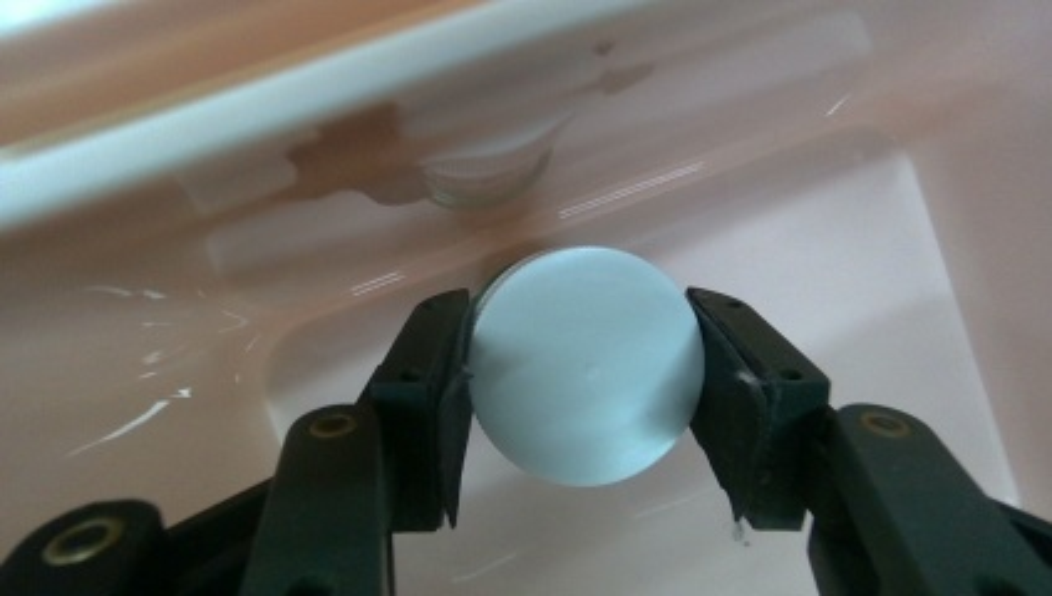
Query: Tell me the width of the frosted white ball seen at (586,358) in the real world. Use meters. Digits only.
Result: 0.039
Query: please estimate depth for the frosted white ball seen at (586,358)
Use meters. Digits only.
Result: 0.088
